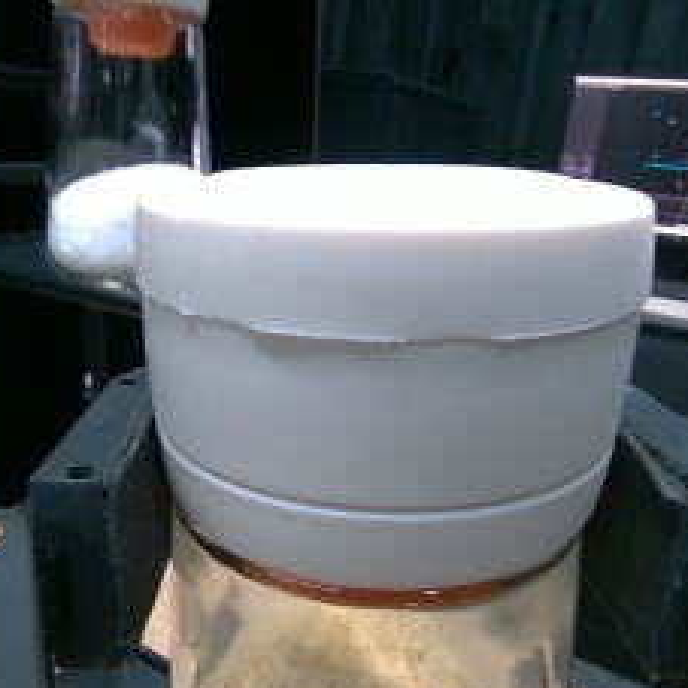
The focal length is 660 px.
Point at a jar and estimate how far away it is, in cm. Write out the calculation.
Pixel: (128, 80)
Opposite edges: (49, 141), (206, 144)
Size in pixels = √((206 − 49)² + (144 − 141)²) = 157 px
Real size ≈ 5.2 cm
Distance from the camera = focal length × real size ÷ size in pixels = 660 × 5.2 ÷ 157 = 21.9 cm
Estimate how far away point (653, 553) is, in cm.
7.5
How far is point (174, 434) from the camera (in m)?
0.073
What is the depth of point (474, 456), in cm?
6.3
